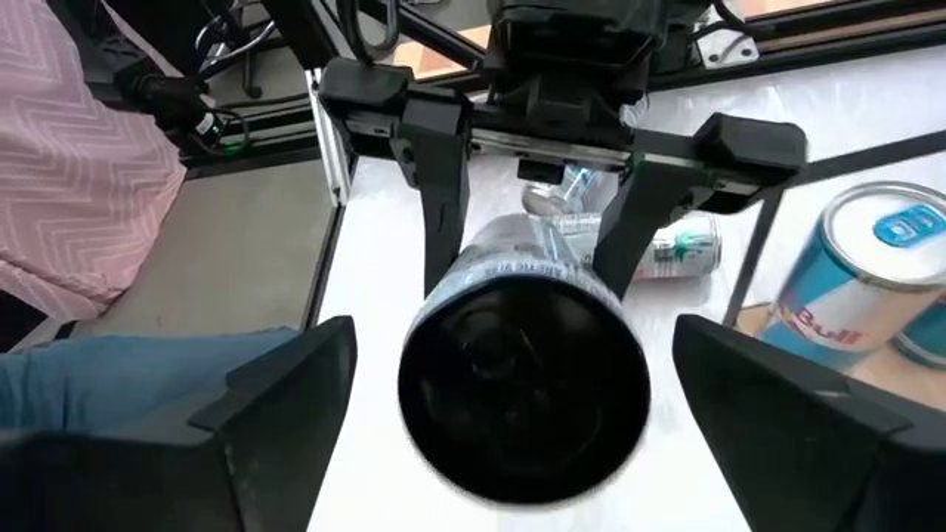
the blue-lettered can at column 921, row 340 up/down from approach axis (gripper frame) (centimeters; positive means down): 8
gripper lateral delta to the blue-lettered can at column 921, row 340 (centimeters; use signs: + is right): 24
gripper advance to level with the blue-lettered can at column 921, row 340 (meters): 0.14
